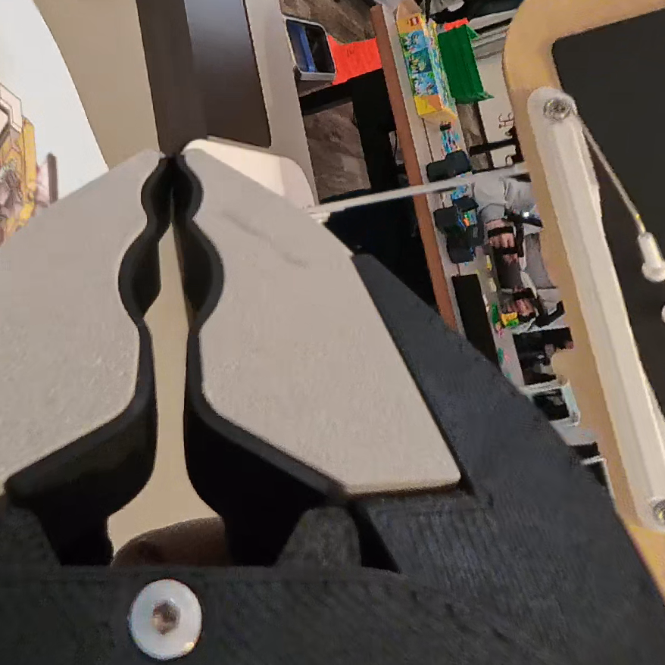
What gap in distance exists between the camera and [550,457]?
0.079 meters

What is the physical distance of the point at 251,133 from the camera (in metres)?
0.368

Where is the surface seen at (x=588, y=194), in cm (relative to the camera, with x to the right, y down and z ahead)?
(11.8, -7.2, 32.8)

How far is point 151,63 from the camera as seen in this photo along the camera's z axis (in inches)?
10.74

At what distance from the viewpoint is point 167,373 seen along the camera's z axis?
10.41 inches

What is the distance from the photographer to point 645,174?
335mm

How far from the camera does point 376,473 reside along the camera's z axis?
0.073m

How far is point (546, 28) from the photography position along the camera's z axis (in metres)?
0.333

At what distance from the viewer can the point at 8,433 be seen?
2.61 inches

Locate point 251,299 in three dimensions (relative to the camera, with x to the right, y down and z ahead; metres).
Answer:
(-0.012, -0.005, 0.088)

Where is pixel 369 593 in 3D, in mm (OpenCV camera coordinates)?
(2, 21, 60)

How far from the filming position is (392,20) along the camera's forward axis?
1.509 m
